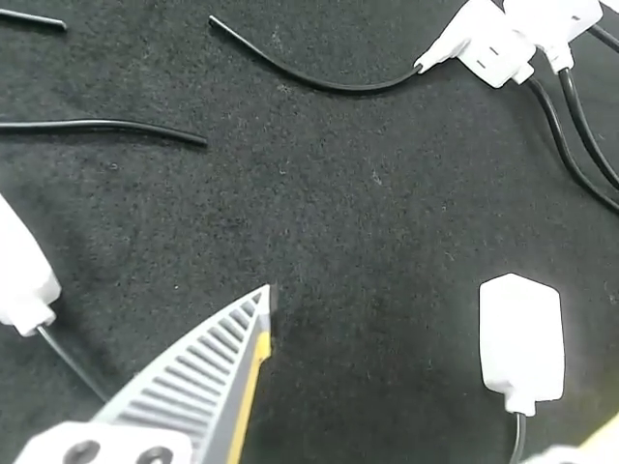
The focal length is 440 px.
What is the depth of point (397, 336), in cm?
18.6
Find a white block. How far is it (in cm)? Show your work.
Position in the image: (521, 333)
Edge pixels: (516, 275), (527, 416)
Apparent size = √((527 − 516)² + (416 − 275)²) = 141 px
Physical size ≈ 5.8 cm
Distance = focal length × physical size ÷ apparent size = 440 × 5.8 ÷ 141 = 18.1 cm
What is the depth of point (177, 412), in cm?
8.1
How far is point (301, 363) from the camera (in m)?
0.17
